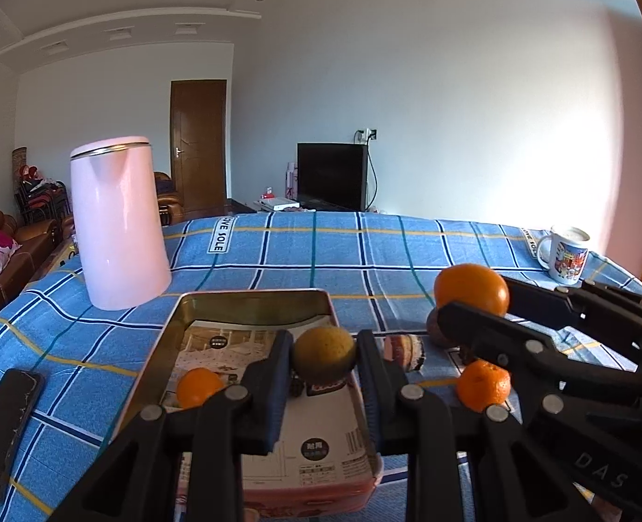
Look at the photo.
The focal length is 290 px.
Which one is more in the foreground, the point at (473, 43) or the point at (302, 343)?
the point at (302, 343)
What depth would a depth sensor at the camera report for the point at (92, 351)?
about 0.22 m
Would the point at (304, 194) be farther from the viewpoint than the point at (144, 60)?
no
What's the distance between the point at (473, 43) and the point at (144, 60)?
about 4.13 m
